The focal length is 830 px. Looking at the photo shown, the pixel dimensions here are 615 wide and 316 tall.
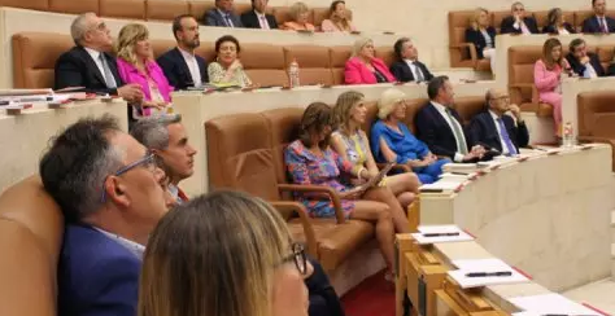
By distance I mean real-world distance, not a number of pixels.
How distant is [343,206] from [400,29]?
5630 millimetres

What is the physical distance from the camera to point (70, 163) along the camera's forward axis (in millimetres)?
1482

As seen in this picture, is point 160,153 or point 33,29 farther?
point 33,29

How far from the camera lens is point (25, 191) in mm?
1378

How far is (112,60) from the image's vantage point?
3.64 metres

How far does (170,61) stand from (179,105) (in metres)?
0.98

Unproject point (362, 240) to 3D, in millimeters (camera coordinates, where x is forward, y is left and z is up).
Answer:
(3571, -238, -356)

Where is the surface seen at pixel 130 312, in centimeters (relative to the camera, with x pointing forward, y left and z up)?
(117, 25, -22)

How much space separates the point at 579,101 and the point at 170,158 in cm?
444

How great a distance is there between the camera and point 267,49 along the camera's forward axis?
550 centimetres

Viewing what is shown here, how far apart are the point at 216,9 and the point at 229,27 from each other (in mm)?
451

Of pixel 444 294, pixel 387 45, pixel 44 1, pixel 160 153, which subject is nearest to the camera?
pixel 444 294

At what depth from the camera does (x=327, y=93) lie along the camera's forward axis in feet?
15.0

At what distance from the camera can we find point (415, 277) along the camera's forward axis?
2049mm

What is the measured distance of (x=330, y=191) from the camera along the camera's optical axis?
11.7ft

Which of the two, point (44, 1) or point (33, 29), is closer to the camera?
point (33, 29)

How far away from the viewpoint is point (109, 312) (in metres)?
1.17

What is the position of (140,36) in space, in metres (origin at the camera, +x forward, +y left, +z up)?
(3.77, 0.76, 0.56)

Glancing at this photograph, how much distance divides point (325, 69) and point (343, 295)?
2692 mm

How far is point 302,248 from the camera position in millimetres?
1041

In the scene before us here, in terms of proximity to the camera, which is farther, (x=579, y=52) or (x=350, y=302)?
(x=579, y=52)

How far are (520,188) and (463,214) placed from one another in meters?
1.05

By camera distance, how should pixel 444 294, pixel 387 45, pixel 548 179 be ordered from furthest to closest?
pixel 387 45
pixel 548 179
pixel 444 294
